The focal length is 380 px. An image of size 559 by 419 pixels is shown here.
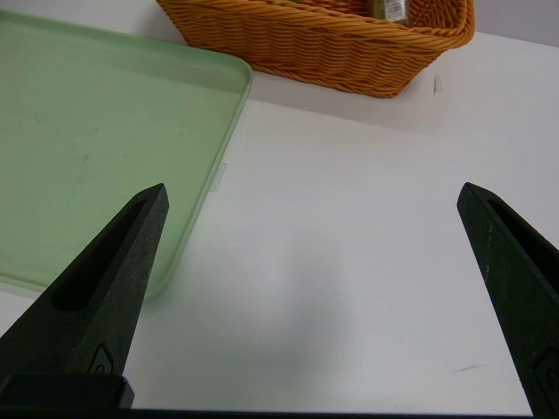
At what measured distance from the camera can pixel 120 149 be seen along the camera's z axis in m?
0.316

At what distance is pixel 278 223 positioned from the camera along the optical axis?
288 mm

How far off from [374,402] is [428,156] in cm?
22.0

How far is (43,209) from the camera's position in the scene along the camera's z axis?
277 millimetres

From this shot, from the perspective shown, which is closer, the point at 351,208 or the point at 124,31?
the point at 351,208

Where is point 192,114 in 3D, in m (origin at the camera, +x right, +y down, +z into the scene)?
(-0.080, -0.087, 0.347)

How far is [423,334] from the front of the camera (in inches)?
9.64

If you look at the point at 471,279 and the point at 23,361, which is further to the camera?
the point at 471,279

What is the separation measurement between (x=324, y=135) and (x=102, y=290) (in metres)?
0.293

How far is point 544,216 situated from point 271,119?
250mm

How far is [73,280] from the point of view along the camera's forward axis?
0.271 ft

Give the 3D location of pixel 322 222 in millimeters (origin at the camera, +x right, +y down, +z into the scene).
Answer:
(33, 10, 292)

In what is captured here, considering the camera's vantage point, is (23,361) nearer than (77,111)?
Yes

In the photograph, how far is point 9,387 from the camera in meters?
0.058

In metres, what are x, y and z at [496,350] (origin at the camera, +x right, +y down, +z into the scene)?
(0.141, 0.091, 0.243)

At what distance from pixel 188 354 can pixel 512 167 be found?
1.049 feet

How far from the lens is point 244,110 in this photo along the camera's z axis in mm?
360

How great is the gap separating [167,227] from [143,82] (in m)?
0.171

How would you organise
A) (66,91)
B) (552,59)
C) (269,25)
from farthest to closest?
1. (552,59)
2. (66,91)
3. (269,25)

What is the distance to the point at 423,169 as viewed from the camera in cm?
33.5

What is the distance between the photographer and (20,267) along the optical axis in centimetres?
24.9

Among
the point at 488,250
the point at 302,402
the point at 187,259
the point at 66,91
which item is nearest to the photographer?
the point at 488,250

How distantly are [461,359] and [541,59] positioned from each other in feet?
1.331
